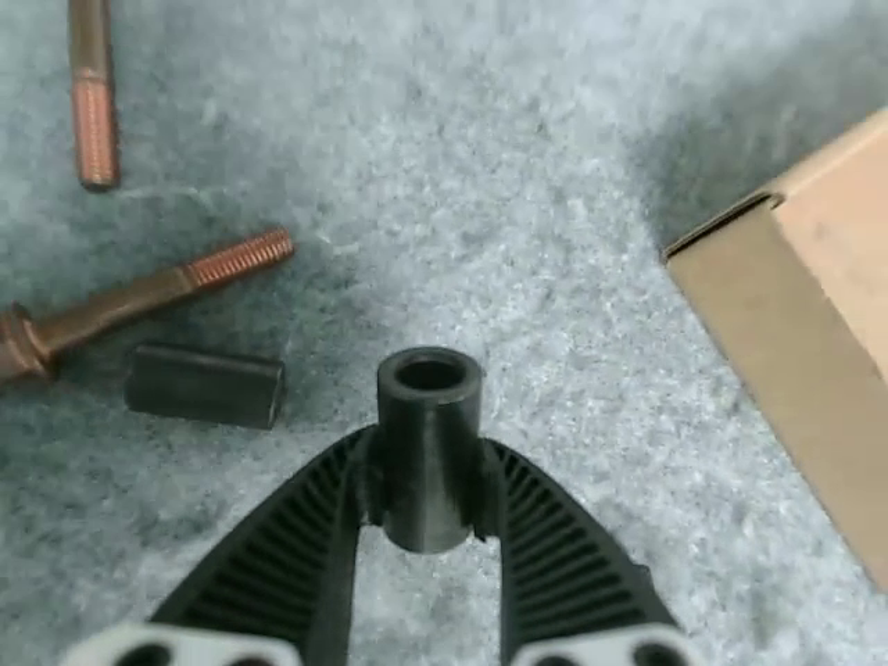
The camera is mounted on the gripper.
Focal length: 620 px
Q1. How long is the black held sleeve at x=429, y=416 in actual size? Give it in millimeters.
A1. 39 mm.

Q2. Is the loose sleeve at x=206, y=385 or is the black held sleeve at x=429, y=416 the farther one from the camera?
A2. The loose sleeve.

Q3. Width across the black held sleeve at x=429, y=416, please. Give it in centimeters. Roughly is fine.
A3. 2 cm.

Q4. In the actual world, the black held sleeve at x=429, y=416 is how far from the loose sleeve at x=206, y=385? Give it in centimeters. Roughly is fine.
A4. 7 cm.

